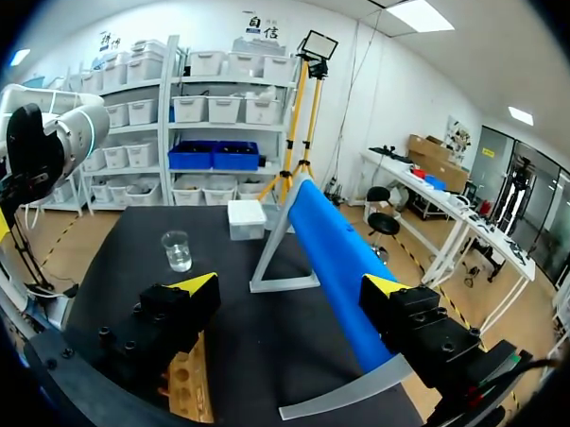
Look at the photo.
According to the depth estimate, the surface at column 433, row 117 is 2.53 m from the camera.
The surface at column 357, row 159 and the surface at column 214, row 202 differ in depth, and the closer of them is the surface at column 214, row 202.
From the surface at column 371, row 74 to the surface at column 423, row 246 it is 2.33 m.
